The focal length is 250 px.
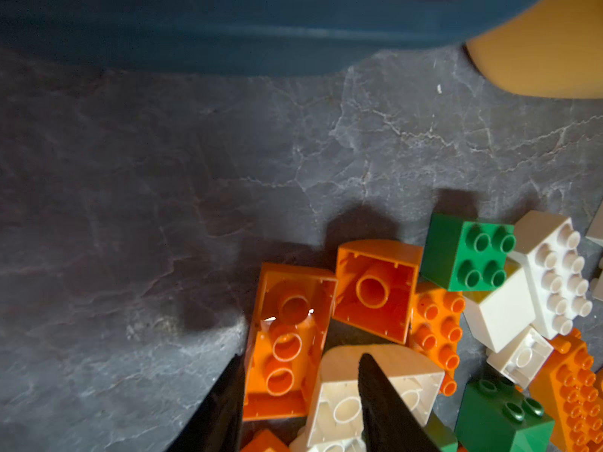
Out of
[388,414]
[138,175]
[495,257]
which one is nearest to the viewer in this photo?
[388,414]

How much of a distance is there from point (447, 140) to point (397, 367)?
0.341 feet

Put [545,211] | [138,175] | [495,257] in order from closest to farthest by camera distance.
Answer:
[138,175] → [495,257] → [545,211]

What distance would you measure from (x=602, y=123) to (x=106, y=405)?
291 millimetres

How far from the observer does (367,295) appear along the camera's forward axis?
0.109 m

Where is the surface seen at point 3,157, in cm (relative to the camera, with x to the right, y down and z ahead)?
(-9.3, -2.0, 7.9)

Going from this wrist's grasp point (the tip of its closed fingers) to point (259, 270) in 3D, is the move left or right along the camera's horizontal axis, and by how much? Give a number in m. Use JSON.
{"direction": "left", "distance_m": 0.018}

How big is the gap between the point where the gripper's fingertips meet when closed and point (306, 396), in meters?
0.027

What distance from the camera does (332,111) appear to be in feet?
0.342

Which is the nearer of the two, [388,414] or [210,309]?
[388,414]

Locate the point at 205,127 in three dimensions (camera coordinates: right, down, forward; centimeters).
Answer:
(-3.5, -3.4, 9.3)

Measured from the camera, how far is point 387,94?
10.9cm

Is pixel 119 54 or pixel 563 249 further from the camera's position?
pixel 563 249

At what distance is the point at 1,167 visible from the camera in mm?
79

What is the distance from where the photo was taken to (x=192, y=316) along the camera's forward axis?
0.350ft

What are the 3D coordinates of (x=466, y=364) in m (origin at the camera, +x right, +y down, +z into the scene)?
(0.105, 0.083, 0.162)

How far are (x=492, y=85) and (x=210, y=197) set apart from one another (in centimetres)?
14.1

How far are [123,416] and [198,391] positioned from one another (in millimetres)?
30

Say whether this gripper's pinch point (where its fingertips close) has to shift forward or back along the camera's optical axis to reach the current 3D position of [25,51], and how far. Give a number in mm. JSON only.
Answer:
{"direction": "back", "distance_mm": 21}

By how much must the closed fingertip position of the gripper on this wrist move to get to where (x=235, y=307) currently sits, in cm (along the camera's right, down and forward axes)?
(-2.9, -1.7, 1.6)

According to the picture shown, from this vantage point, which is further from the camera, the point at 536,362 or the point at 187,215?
the point at 536,362

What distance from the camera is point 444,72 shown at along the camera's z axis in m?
0.114

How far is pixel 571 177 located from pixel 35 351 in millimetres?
276

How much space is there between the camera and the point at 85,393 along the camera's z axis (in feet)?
0.334

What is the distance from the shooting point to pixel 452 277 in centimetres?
11.6

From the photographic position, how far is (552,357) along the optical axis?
16.2 centimetres
